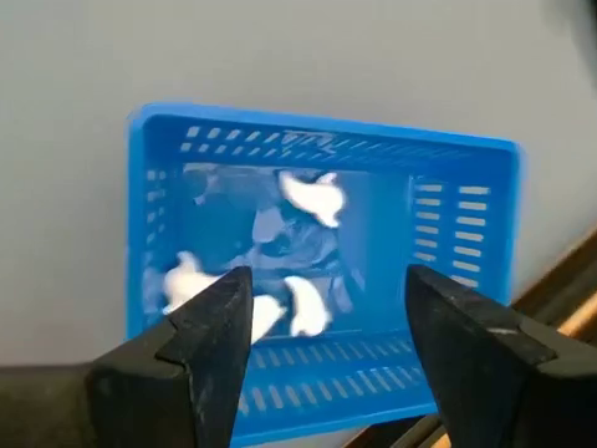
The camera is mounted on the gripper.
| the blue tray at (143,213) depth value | 4.8 in |
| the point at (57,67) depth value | 6.2 in |
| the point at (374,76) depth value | 8.1 in |
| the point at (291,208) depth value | 7.7 in |
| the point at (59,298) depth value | 6.5 in |
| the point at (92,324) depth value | 6.7 in |
